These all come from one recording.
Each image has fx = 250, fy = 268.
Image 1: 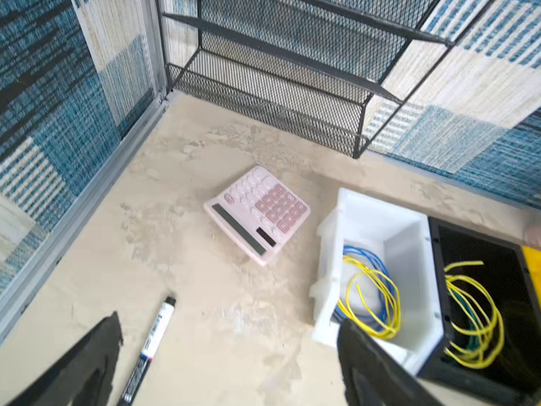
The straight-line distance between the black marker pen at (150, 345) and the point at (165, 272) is 8.6 centimeters.
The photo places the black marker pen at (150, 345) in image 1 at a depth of 27.4 centimeters.
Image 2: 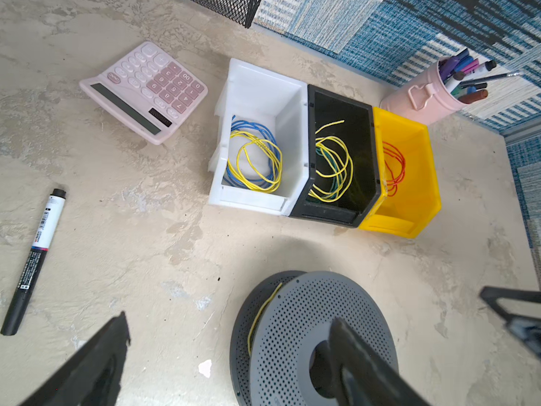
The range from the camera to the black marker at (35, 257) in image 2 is 22.8 centimeters.
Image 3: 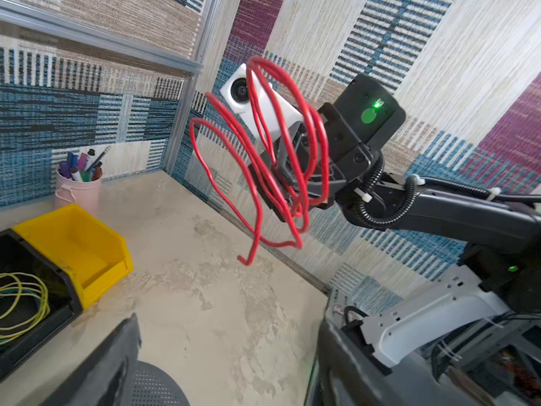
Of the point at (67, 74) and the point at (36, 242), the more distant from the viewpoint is the point at (67, 74).
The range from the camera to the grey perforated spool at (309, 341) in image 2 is 29.8 centimeters.
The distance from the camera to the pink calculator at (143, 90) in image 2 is 31.1 centimeters.
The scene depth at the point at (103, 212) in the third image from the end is 34.2 centimeters.
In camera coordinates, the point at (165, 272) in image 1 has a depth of 32.9 centimeters.
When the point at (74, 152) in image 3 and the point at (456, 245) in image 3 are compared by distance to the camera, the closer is the point at (74, 152) in image 3.
